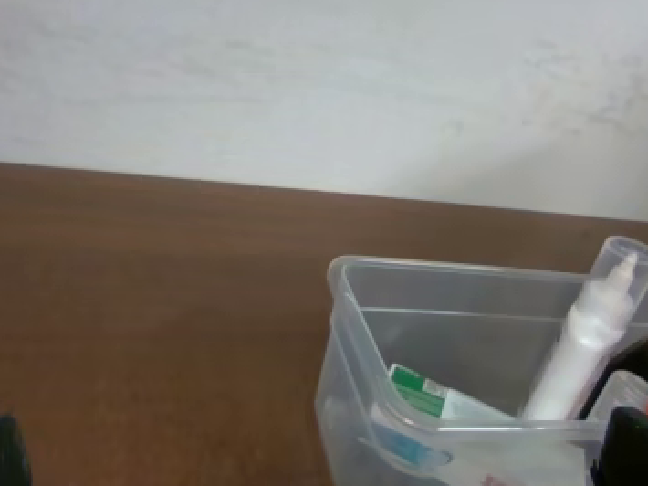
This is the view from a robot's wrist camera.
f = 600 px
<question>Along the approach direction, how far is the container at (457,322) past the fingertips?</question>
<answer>About 241 mm</answer>
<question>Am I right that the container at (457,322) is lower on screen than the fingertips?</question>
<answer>No</answer>
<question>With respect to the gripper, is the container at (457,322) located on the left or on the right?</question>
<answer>Right</answer>
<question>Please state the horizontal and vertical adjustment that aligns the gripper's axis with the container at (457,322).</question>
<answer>87 mm right / 143 mm down</answer>
